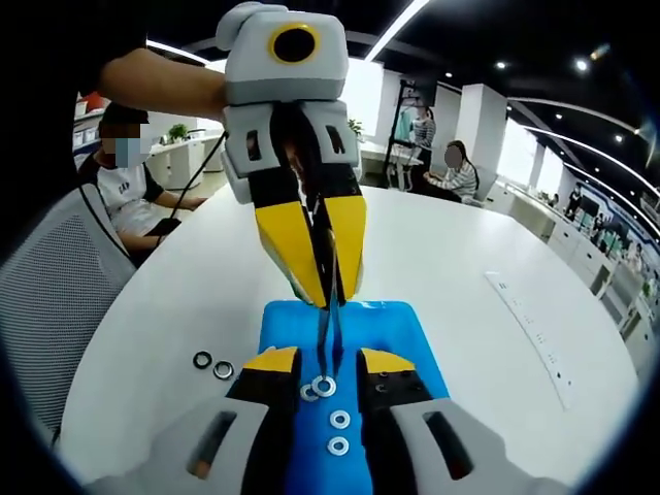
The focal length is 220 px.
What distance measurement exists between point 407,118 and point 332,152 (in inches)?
72.44

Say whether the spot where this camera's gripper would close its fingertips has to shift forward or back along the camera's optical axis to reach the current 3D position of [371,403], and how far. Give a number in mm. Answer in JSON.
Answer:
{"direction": "back", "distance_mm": 63}

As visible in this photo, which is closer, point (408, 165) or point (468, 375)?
point (468, 375)

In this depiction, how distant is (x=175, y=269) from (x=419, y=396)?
31.0 cm

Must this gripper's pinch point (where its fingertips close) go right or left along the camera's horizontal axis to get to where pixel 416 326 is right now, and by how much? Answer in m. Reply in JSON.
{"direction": "right", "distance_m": 0.064}

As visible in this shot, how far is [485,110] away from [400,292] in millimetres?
4351

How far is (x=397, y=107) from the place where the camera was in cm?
147.9

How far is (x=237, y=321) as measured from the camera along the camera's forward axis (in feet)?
0.661

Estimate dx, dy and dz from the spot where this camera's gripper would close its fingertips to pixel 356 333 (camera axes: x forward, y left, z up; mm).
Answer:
(61, -19, -11)

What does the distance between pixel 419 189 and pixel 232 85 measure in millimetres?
2306

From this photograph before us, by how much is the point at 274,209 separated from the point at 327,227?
0.080 feet

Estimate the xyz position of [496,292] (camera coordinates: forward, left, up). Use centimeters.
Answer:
(28.5, -27.8, -6.7)

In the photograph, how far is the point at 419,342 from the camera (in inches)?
5.86

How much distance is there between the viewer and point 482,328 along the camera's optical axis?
0.220m

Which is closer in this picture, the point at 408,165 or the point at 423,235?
the point at 423,235

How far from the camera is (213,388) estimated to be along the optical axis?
5.36 inches

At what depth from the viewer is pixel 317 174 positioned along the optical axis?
103 mm

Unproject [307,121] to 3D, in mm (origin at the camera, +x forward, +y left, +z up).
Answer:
(116, 14, 81)

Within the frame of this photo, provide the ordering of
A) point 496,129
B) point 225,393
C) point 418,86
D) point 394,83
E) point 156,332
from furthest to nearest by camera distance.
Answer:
point 394,83 > point 496,129 > point 418,86 > point 156,332 > point 225,393

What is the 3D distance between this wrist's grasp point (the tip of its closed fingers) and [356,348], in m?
0.072

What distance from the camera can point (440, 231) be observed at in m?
0.458

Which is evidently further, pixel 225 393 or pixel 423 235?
pixel 423 235

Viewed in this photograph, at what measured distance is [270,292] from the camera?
0.799ft

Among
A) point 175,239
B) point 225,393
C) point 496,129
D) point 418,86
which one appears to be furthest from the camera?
point 496,129

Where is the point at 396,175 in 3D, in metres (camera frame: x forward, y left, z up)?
(2.099, -0.680, 0.800)

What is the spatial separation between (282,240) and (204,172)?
174.34 inches

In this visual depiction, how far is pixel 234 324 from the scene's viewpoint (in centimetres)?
19.7
